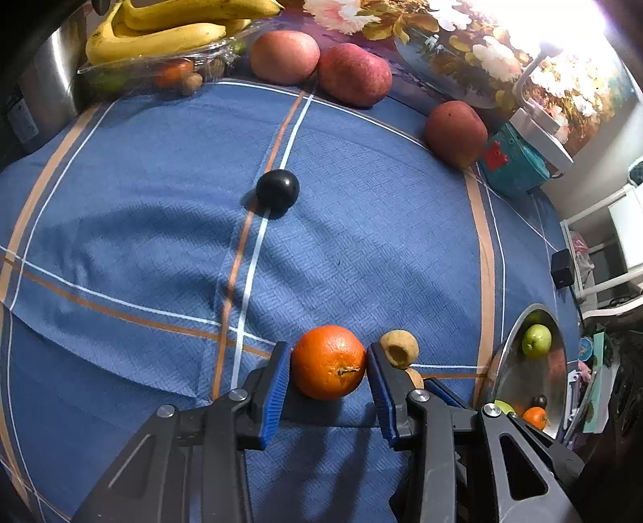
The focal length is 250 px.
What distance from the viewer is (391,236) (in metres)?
0.175

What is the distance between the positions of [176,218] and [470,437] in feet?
0.598

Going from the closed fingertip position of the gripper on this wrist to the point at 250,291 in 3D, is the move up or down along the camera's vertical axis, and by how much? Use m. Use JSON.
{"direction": "up", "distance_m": 0.030}

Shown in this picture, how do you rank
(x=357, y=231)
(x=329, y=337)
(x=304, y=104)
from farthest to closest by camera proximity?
(x=304, y=104) > (x=357, y=231) > (x=329, y=337)

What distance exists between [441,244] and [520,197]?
0.938ft

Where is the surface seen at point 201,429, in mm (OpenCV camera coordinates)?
(-42, 49, 65)

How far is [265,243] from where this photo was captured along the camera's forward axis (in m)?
0.145

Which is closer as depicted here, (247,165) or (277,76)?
(247,165)

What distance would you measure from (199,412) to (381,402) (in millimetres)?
68

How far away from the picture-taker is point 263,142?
16.5 cm

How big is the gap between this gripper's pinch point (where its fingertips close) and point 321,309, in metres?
0.026

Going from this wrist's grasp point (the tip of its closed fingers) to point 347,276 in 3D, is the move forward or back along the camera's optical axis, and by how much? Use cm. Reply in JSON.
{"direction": "forward", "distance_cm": 2.8}

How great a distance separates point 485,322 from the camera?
18.9 centimetres

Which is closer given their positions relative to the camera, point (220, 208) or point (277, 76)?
point (220, 208)

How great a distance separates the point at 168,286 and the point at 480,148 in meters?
0.310

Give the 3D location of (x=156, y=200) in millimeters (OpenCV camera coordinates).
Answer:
(-109, -53, 125)

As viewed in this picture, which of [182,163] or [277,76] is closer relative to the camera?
[182,163]

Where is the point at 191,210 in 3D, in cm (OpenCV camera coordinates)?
(-8.2, -4.5, 13.1)

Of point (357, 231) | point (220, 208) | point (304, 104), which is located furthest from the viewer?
point (304, 104)

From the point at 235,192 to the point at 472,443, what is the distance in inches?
7.15

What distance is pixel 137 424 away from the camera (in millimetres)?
93

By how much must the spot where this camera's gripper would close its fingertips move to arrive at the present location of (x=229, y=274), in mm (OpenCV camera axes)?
(-54, -40, 3)

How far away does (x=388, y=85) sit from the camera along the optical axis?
189 millimetres

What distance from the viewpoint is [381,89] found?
189mm

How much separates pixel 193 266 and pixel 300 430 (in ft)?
0.373

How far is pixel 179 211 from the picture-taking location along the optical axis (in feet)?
0.419

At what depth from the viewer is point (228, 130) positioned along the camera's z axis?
0.158 meters
